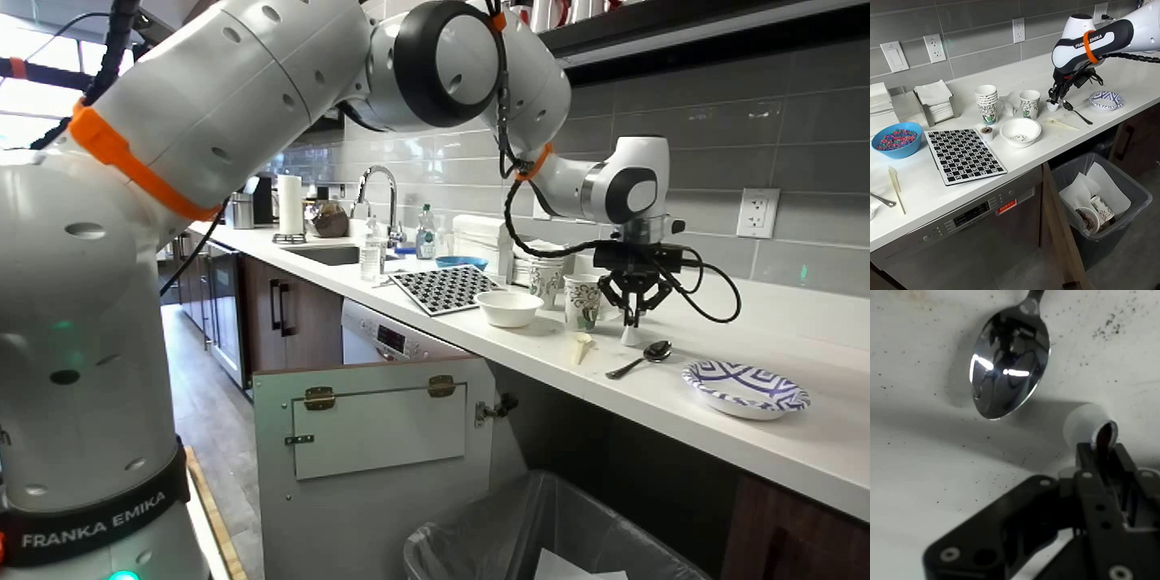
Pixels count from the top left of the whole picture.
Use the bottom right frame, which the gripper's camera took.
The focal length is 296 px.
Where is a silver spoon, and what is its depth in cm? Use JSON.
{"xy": [1011, 362], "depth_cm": 15.2}
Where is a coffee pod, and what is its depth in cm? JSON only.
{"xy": [1080, 426], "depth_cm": 17.9}
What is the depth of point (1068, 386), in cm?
19.1
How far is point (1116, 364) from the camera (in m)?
0.182
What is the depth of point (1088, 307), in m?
0.163
